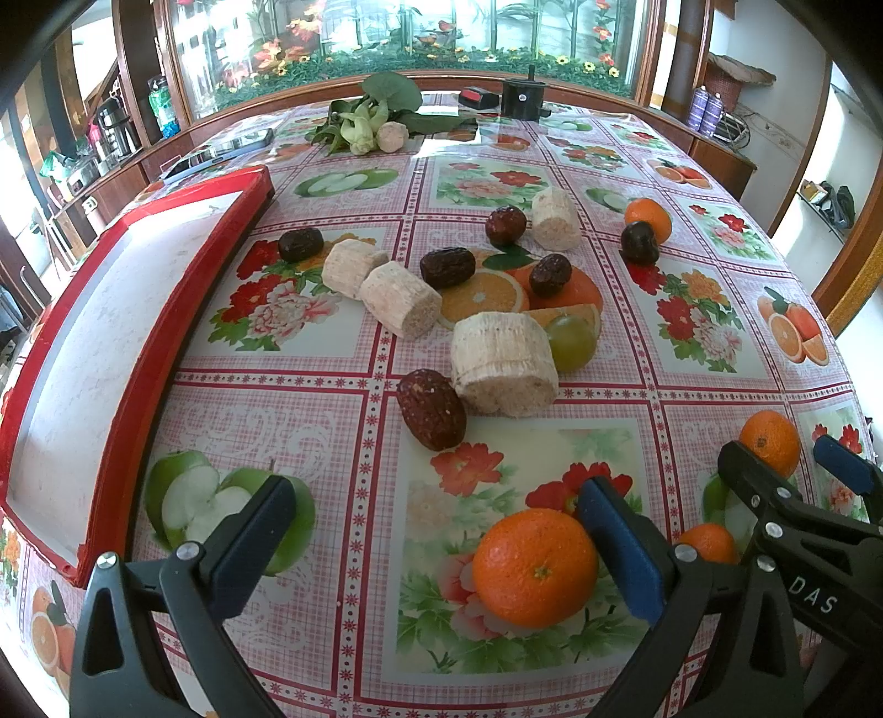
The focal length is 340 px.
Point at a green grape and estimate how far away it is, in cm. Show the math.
Position in the image: (572, 340)
Edge pixels: (566, 315), (579, 368)
Apparent size = sqrt((579 - 566)^2 + (368 - 315)^2) = 55 px
Physical size: about 2.1 cm
Distance = focal length * physical size / apparent size = 340 * 2.1 / 55 = 13.0 cm
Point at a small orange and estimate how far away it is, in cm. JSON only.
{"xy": [642, 210], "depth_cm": 17.1}
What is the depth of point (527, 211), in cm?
20.3
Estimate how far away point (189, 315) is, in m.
0.140
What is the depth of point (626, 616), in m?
0.083
